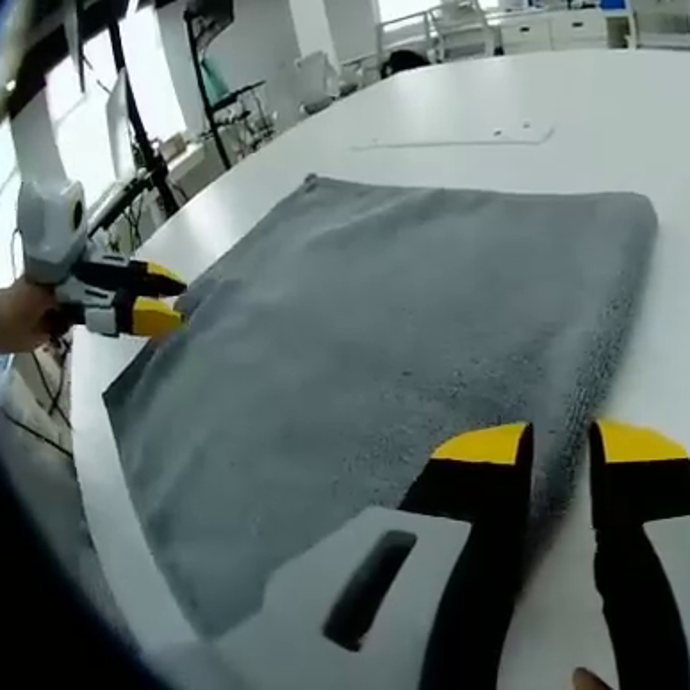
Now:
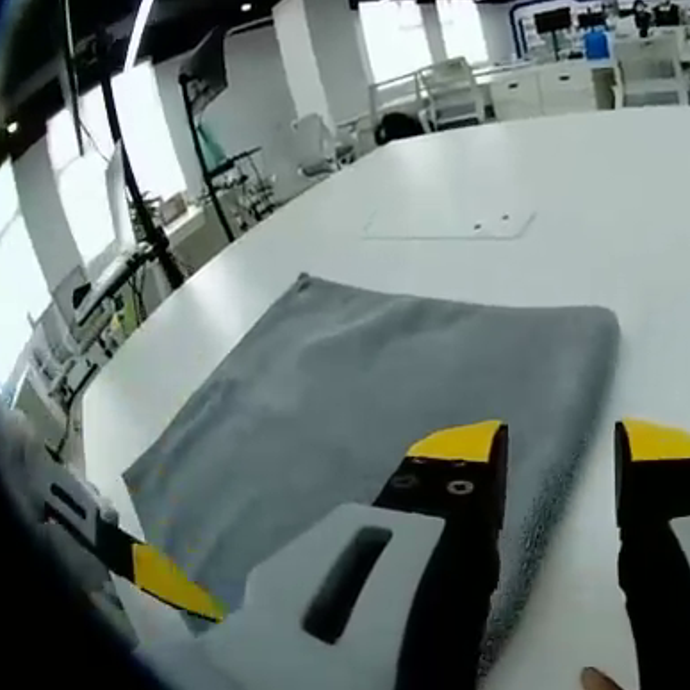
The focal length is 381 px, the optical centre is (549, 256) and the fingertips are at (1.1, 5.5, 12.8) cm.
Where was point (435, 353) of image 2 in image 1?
[455, 238]
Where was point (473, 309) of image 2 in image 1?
[495, 197]
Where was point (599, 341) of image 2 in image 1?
[635, 223]
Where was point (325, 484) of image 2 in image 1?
[327, 378]
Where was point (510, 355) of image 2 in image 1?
[538, 237]
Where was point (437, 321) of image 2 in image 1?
[457, 209]
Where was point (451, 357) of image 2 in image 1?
[473, 241]
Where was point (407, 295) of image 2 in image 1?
[423, 187]
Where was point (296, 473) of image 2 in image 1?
[295, 369]
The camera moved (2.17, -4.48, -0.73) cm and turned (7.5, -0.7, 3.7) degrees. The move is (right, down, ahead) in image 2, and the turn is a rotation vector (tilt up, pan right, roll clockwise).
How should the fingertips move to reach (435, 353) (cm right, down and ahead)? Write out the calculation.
In image 1: (455, 238)
Lens distortion: too large to triangulate
Depth ~ 26.2 cm
Right of the camera ~ -8.3 cm
Down from the camera ~ 7.1 cm
Offset = (right, down, depth) - fingertips = (-8.3, 7.1, 26.2) - (1.1, 5.5, 12.8) = (-9.4, 1.6, 13.4) cm
Would closing now pinch that exact spot? no
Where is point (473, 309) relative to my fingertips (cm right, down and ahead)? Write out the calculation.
In image 1: (495, 197)
Lens distortion: small
Without the rotation = (495, 197) rotated by (-7.5, 0.7, -3.7) degrees = (498, 251)
Disparity in y = 251 - 309 = -58 px
Pixels from centre = 251 - 256 = -5 px
Depth = (focal length * move down - pixels from centre * move ahead) / disparity = (381 * (-4.48) - (-5) * (-0.73)) / (-58) = (-1706.88 - 3.65) / (-58) = -1710.53 / (-58) = 29.5 cm
Right of the camera ~ -6.0 cm
Down from the camera ~ 4.2 cm
Offset = (right, down, depth) - fingertips = (-6.0, 4.2, 29.5) - (1.1, 5.5, 12.8) = (-7.1, -1.3, 16.7) cm
Would closing now pinch that exact spot? no
